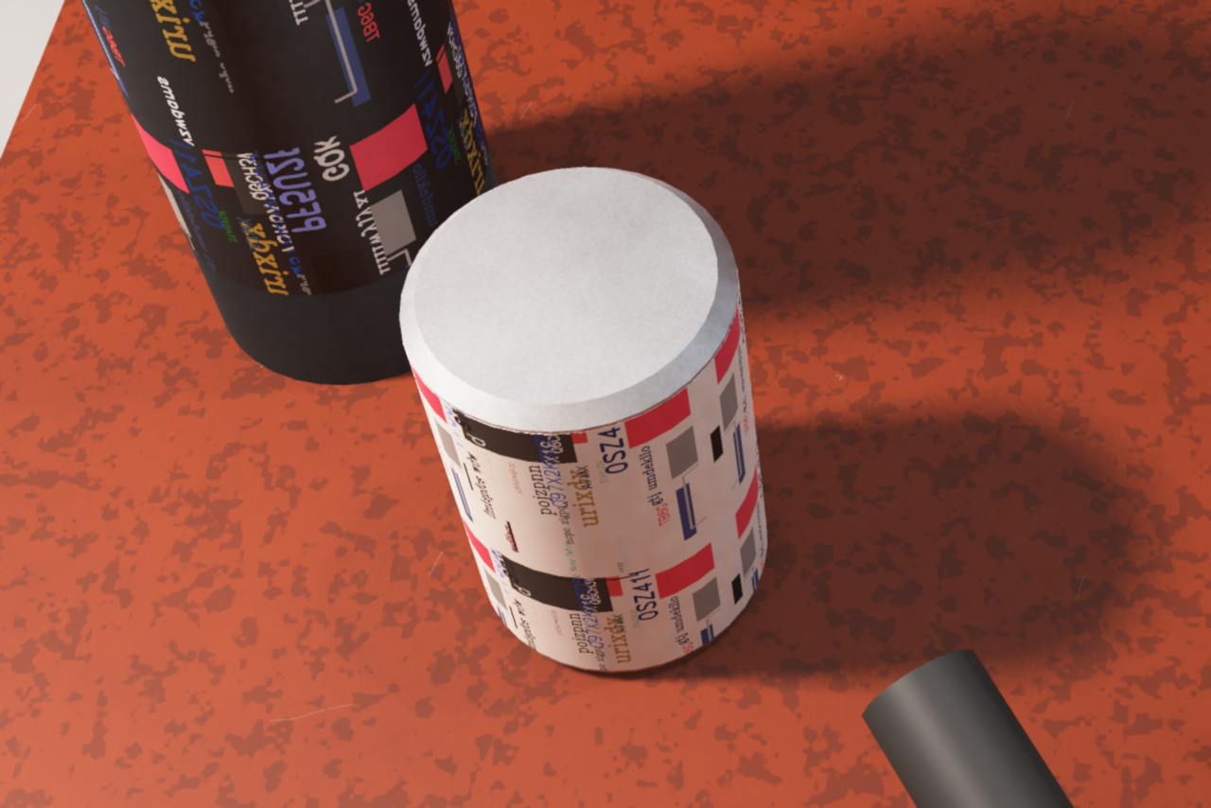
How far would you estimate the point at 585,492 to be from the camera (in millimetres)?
426

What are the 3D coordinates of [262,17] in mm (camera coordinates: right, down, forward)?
(-78, -88, 451)

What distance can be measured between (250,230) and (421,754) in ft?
0.460

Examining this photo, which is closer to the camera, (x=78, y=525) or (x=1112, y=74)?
(x=78, y=525)

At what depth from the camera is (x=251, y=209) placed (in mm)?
502

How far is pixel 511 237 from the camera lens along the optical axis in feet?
1.432

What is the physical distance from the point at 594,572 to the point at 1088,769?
125 mm

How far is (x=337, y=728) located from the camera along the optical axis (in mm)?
495

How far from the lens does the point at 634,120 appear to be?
23.92 inches

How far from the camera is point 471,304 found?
1.399 ft

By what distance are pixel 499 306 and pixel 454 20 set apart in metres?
0.117

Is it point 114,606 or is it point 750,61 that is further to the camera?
point 750,61

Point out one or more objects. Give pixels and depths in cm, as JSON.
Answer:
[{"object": "can", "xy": [593, 412], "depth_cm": 40.8}]

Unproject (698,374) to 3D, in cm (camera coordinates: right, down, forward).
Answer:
(1.9, -0.6, 41.4)

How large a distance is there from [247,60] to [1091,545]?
9.37 inches

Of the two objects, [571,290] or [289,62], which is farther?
[289,62]

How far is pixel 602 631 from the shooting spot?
474 millimetres

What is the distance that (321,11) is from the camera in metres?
0.456
